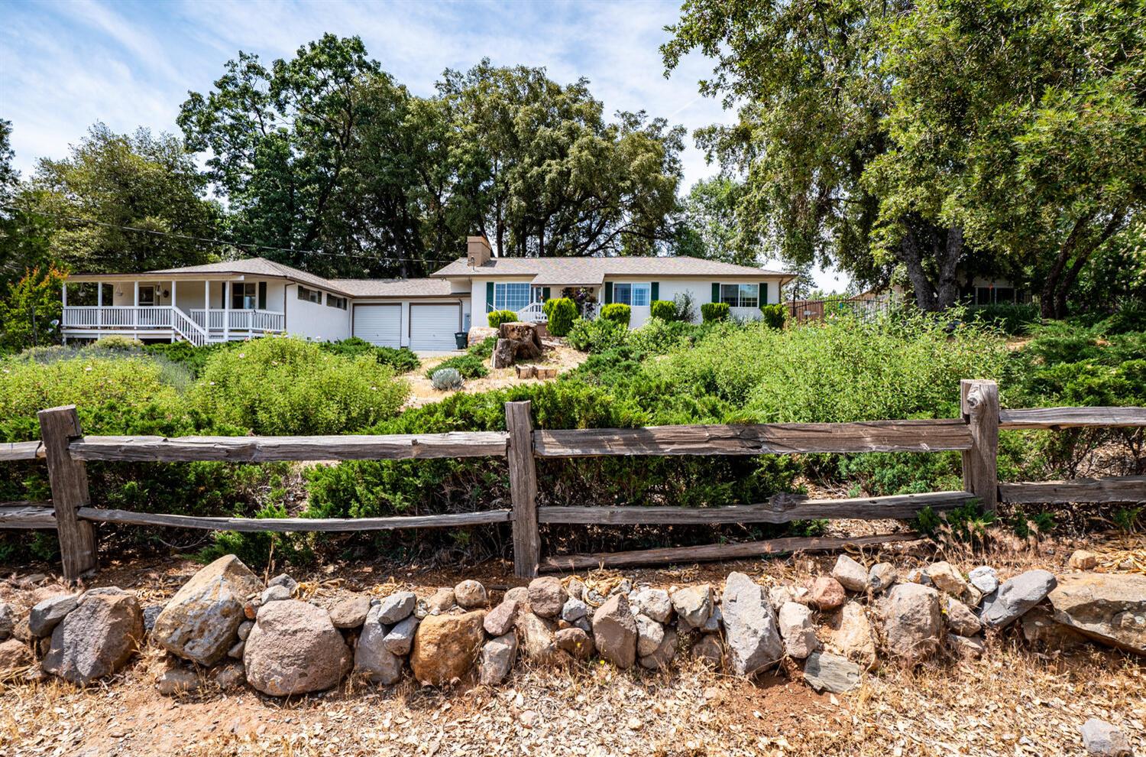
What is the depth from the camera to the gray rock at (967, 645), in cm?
281.2
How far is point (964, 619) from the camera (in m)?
2.84
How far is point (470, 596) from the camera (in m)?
2.91
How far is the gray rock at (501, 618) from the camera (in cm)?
280.1
